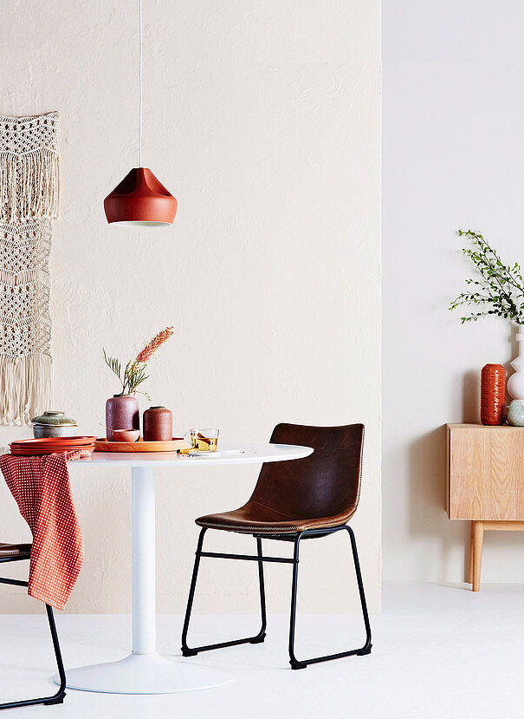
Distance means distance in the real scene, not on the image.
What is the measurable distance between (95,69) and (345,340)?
4.66 feet

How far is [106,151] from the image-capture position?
4054 millimetres

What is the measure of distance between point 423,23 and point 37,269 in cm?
216

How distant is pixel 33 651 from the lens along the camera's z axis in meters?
3.36

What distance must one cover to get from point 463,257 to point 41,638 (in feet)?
8.20

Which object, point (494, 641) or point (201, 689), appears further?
point (494, 641)

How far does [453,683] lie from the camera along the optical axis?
301 centimetres

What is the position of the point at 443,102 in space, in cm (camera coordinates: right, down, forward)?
(83, -117, 481)

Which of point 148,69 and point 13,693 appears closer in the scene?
point 13,693

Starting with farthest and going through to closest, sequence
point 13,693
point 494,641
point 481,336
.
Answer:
1. point 481,336
2. point 494,641
3. point 13,693

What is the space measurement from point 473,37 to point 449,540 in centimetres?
229

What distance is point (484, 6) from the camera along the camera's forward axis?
481 centimetres

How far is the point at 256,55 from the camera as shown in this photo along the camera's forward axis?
406 centimetres

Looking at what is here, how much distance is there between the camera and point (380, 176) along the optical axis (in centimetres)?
407

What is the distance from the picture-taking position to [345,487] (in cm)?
345

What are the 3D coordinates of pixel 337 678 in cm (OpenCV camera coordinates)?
(22, 92, 304)

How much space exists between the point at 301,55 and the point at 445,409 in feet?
5.67

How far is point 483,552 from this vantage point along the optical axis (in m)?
4.75

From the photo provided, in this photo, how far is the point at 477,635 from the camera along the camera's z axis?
3.63 m

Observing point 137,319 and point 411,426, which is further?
point 411,426

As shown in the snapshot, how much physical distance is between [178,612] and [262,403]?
33.6 inches

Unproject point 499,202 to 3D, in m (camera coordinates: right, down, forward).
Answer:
(1.08, -0.71, 4.79)

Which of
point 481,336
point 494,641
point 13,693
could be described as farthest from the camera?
point 481,336
